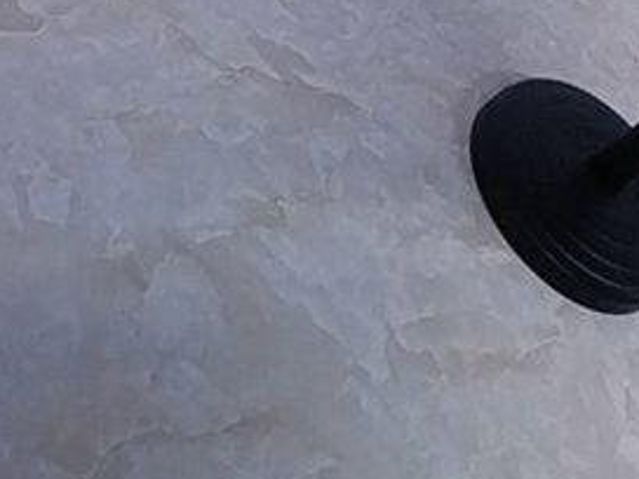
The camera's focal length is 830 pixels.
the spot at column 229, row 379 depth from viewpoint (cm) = 23.7
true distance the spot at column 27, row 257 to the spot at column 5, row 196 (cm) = 2.1
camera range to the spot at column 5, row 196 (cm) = 23.4
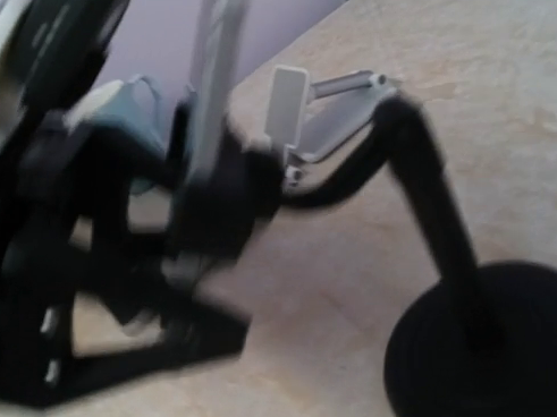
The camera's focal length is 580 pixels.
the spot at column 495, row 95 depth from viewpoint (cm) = 44.9
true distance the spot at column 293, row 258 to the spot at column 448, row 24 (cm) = 33.5
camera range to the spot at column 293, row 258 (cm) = 42.1
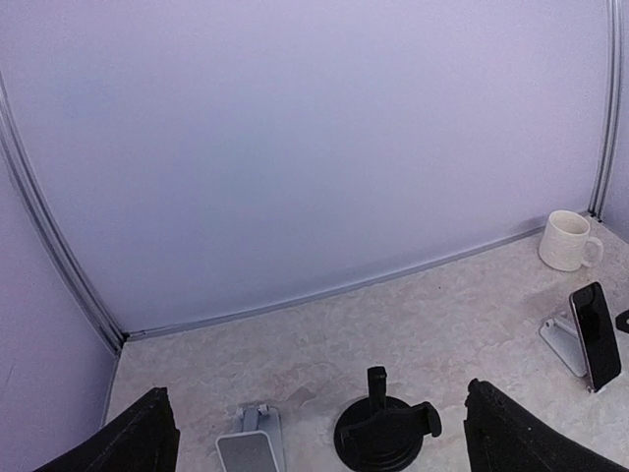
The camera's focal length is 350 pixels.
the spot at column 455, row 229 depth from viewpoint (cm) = 66.0
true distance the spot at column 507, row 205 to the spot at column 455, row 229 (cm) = 13.6
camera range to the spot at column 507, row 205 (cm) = 65.7
